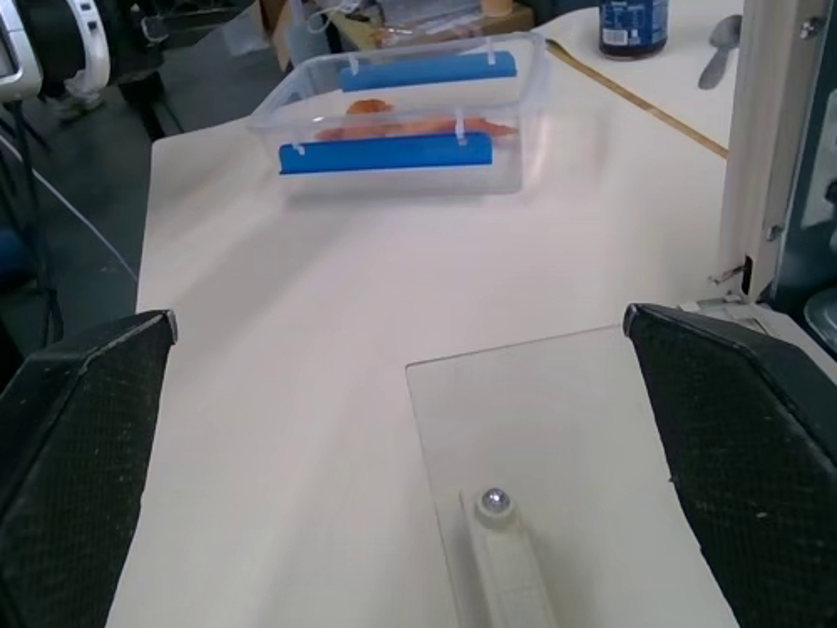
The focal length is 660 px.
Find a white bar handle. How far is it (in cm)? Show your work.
Position in the image: (521, 598)
Endpoints: (488, 603), (545, 584)
Span in pixels = √((545 − 488)² + (603 − 584)²) = 60 px
True span ≈ 1.9 cm
Depth = focal length × true span ÷ span in pixels = 660 × 1.9 ÷ 60 = 20.9 cm
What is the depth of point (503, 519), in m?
0.218
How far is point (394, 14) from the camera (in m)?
1.087
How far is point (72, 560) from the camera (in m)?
0.066
